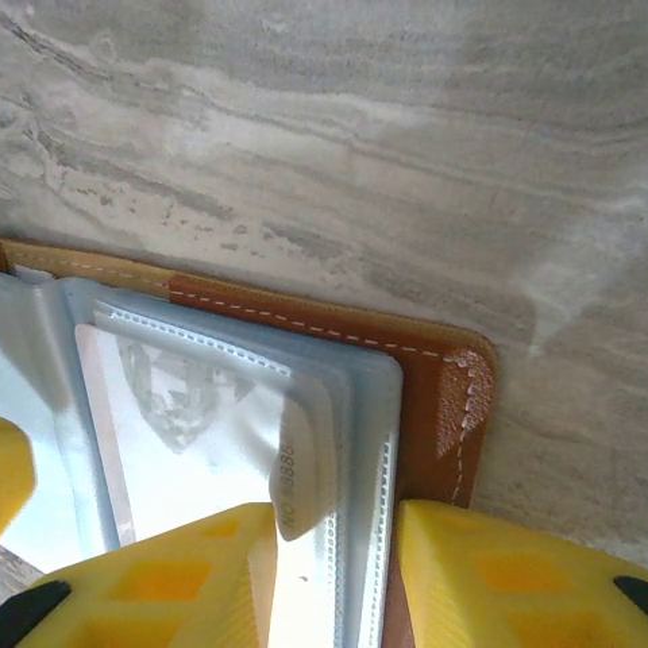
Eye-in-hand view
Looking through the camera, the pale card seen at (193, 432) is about 99 millimeters away.
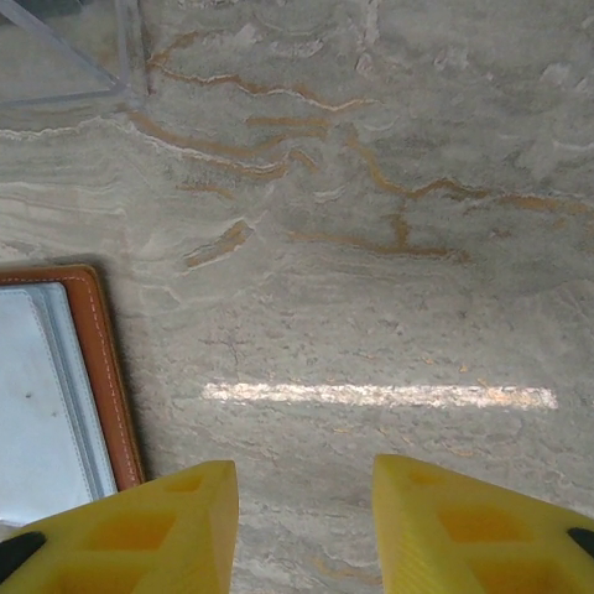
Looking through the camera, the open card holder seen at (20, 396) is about 170 millimeters away.
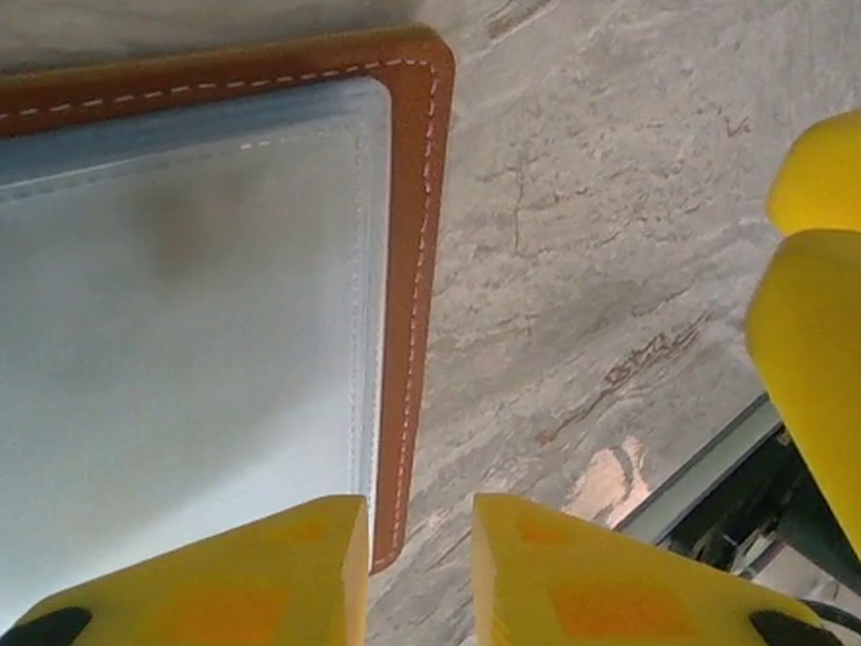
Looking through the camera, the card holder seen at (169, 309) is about 91 millimeters away.
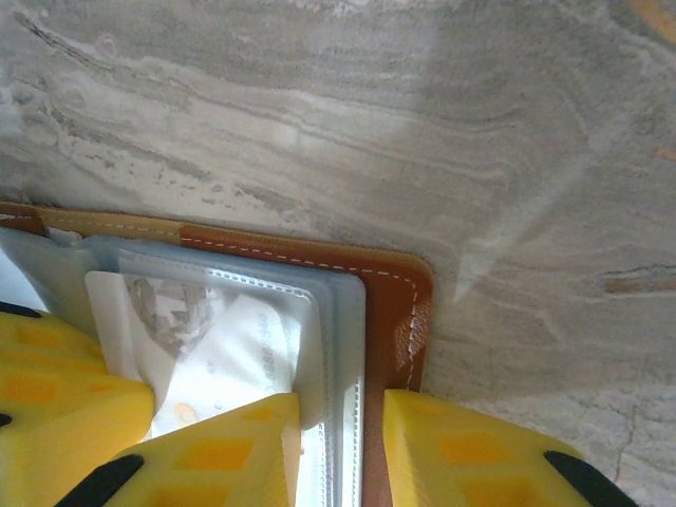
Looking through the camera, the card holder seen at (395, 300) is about 81 millimeters away.
